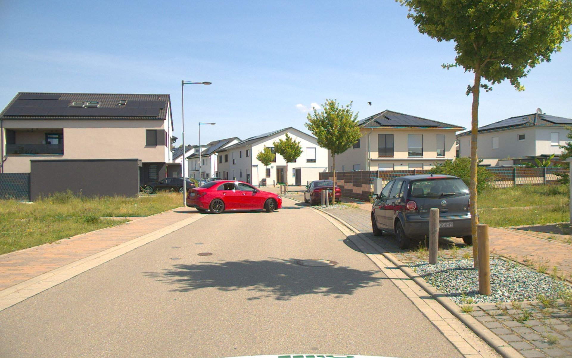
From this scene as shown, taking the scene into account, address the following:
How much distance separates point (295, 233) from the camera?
43.8ft

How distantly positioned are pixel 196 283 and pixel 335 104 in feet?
67.4

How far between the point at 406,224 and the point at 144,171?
37.4m

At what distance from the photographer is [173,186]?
4150 centimetres

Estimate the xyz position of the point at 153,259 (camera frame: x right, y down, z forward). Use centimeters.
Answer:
(-252, 145, 881)

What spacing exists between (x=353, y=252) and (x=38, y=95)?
44351 millimetres

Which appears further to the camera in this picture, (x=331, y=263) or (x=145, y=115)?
(x=145, y=115)

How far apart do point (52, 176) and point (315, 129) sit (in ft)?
81.2

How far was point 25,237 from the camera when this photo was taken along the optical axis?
34.9 feet

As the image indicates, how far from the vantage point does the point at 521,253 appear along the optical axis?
8.59m

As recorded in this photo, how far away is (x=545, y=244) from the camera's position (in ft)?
31.3

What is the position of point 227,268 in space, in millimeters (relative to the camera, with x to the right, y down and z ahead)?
(-1054, 1464, 8010)

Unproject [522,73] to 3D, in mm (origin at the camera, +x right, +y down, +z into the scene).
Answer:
(3411, -1436, 7082)

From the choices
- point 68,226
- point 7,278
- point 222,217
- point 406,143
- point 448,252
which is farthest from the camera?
point 406,143

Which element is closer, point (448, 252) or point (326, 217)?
point (448, 252)

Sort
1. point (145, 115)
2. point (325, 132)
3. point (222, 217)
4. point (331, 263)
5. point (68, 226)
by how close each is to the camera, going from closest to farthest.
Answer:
point (331, 263), point (68, 226), point (222, 217), point (325, 132), point (145, 115)

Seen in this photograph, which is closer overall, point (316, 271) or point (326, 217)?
point (316, 271)

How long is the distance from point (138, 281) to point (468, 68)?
5965 mm

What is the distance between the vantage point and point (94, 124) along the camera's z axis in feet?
138

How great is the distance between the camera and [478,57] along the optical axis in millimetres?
6942

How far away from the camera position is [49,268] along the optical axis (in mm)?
7732

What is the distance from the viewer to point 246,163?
73569 mm

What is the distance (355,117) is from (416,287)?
65.3 ft
